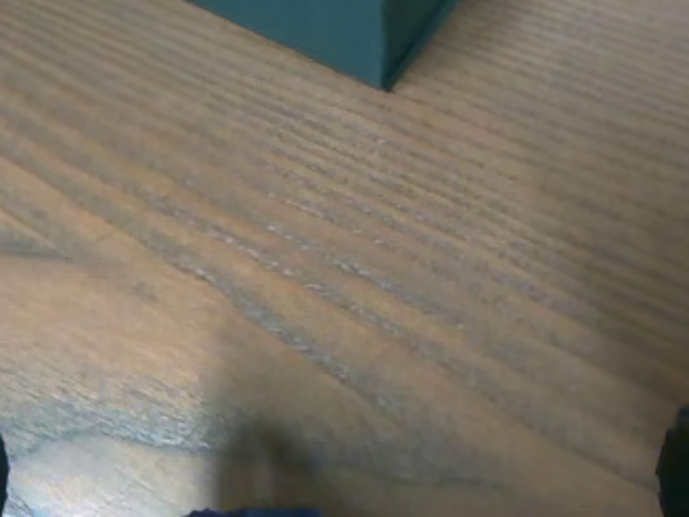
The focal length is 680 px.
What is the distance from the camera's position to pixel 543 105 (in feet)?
0.597

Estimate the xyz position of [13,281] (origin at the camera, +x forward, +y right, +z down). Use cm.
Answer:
(16.7, -8.2, 0.6)

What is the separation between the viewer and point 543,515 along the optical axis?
0.463 feet

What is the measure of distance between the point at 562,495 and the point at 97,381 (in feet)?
0.340

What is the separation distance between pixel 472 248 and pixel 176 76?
97 millimetres

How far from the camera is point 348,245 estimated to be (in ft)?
0.549

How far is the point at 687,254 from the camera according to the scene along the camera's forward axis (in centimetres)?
16.3

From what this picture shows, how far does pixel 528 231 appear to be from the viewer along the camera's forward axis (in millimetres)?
167

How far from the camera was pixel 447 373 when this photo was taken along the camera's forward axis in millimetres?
154

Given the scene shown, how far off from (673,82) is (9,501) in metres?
0.193

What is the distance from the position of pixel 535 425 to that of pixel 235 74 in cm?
12.1

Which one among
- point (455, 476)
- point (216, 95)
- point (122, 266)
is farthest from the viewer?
point (216, 95)

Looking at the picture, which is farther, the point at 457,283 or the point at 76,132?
the point at 76,132

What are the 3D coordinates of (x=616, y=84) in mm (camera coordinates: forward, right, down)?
(184, 74, -48)

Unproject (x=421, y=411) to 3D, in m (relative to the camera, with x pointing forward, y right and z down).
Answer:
(0.151, 0.017, 0.033)

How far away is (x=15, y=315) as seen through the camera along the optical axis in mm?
163

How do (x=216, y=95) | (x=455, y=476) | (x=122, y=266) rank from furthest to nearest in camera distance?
(x=216, y=95) → (x=122, y=266) → (x=455, y=476)

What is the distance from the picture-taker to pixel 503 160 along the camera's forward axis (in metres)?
0.175

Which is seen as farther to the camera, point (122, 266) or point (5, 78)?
point (5, 78)

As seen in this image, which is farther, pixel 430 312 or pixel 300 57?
pixel 300 57

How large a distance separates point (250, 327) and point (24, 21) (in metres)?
0.125

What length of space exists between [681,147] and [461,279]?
0.226 feet

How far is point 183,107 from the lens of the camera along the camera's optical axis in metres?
0.186
